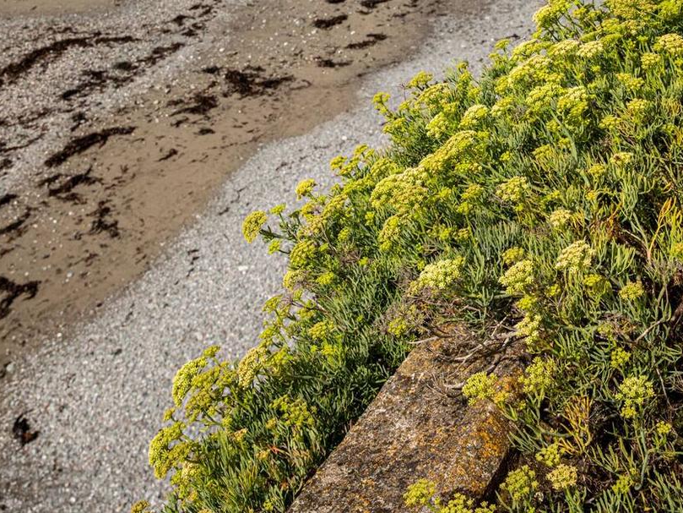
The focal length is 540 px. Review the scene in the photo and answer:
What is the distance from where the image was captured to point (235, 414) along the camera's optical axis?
12.2 ft

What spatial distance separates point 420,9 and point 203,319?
7.85m

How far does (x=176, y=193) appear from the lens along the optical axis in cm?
839

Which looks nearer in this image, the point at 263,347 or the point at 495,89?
the point at 263,347

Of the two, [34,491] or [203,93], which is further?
[203,93]

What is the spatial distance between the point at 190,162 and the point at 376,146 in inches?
126

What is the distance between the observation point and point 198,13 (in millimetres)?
12737

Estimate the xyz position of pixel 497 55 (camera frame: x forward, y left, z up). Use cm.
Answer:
(526, -153, 197)

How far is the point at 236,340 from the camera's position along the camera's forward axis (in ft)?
19.5

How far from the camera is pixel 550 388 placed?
264cm

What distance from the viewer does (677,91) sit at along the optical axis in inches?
141

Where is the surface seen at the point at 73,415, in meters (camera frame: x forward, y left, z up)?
(5.94, 2.93, -1.73)

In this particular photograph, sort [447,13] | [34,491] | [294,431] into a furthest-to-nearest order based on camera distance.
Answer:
[447,13] > [34,491] > [294,431]

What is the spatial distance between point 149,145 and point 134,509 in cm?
737

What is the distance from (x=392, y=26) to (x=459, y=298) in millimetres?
8692

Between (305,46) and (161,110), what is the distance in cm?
307

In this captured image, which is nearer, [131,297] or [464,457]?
[464,457]

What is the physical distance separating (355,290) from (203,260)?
11.7 feet

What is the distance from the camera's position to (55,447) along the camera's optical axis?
18.7ft

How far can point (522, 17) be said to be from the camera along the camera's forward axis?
30.7 ft

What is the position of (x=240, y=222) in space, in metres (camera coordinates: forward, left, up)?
(7.54, 1.41, 0.47)

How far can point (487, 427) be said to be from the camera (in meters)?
2.79

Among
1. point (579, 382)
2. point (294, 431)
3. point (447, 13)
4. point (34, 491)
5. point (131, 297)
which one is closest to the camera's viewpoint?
point (579, 382)
